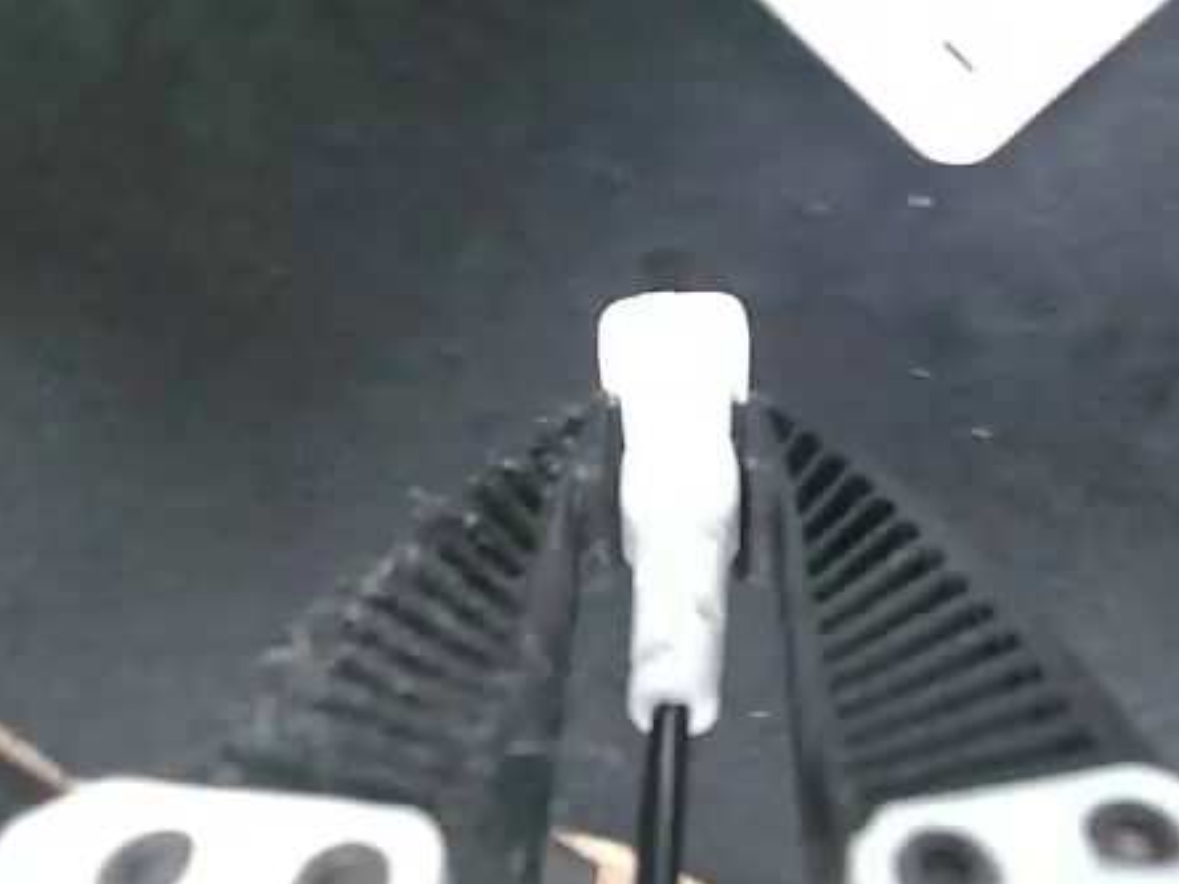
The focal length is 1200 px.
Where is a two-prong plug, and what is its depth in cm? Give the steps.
Location: (675, 354)
Edges: (674, 293), (674, 702)
Size in the image = 702 - 293 = 409 px
Physical size ≈ 4.2 cm
Depth = focal length · physical size / size in the image = 1200 · 4.2 / 409 = 12.3 cm
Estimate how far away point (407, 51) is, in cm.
13.8
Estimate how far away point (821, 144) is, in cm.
14.1
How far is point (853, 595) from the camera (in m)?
0.098
